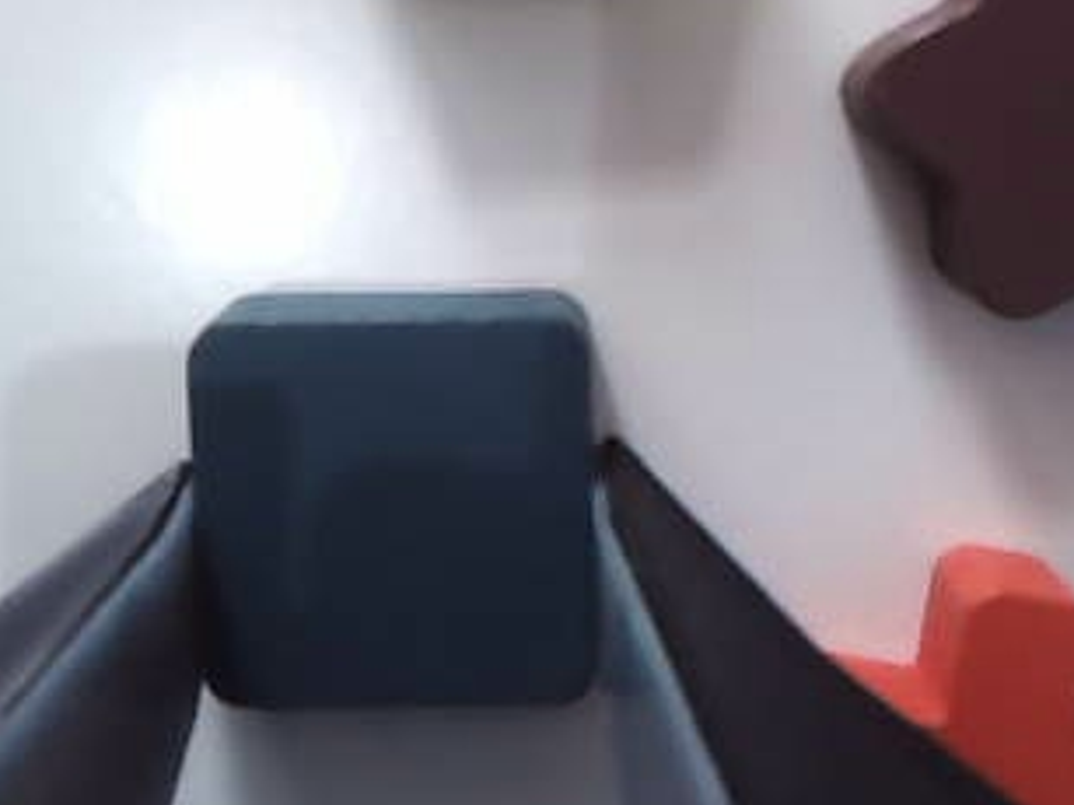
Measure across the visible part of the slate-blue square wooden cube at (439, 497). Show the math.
True span ≈ 3.1 cm
Opposite edges: (199, 502), (590, 495)
Apparent span = sqrt((590 - 199)^2 + (502 - 495)^2) = 391 px
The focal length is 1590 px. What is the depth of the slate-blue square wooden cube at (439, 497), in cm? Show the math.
Depth = focal length * true span / apparent span = 1590 * 3.1 / 391 = 12.6 cm
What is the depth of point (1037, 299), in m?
0.12
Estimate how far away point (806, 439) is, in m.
0.14
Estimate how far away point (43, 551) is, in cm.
14.8
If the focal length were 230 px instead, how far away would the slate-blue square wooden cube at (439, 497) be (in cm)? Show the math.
Depth = focal length * true span / apparent span = 230 * 3.1 / 391 = 1.8 cm
